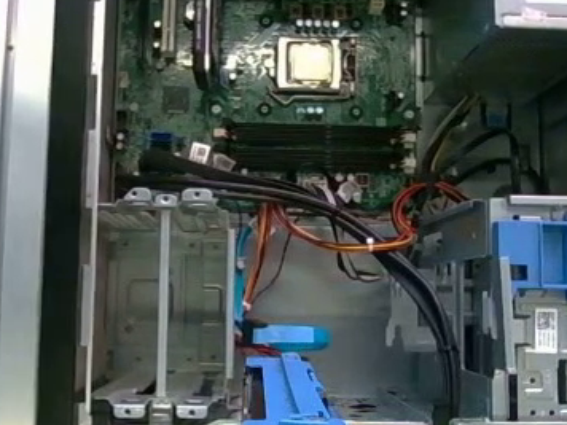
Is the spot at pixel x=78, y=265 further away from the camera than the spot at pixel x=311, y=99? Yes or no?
no
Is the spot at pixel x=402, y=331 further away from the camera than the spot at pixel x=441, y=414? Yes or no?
yes
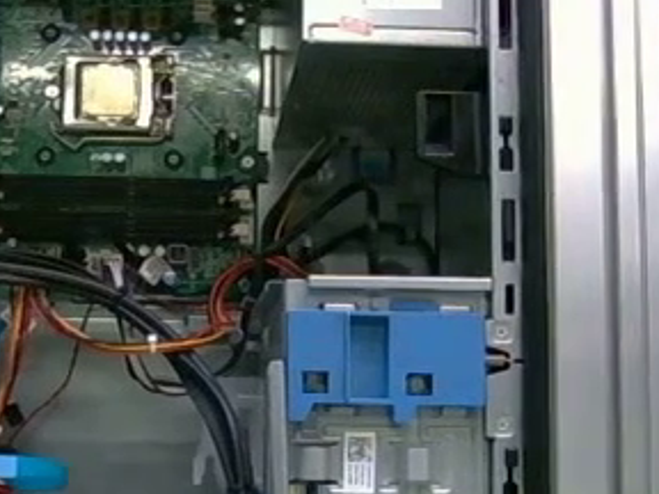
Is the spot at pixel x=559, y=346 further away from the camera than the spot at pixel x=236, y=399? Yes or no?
yes
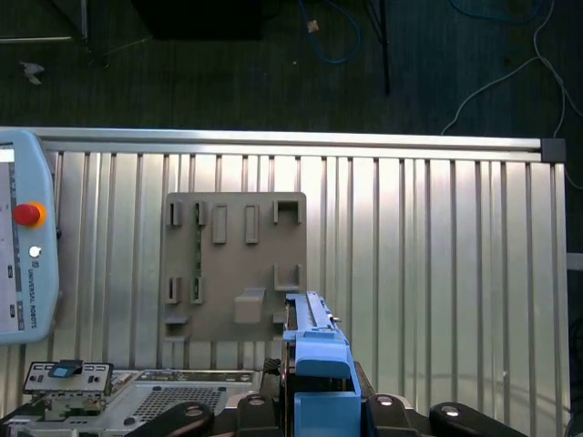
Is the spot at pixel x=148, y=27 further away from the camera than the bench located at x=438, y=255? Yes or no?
yes
